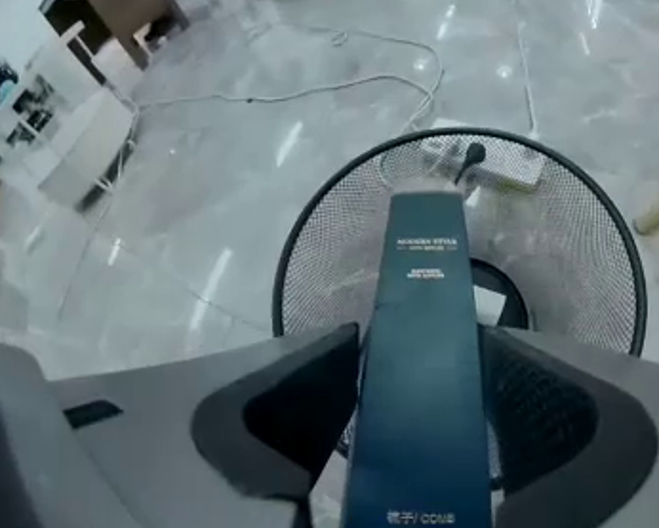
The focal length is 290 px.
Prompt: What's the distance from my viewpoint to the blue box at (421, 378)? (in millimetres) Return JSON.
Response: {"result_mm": 94}

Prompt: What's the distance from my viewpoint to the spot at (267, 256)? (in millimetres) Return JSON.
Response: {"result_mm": 557}

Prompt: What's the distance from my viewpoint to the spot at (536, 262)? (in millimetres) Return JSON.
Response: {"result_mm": 350}

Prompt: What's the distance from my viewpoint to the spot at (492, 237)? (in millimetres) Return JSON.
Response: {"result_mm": 390}

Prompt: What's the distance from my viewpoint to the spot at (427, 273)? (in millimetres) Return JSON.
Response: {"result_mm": 110}

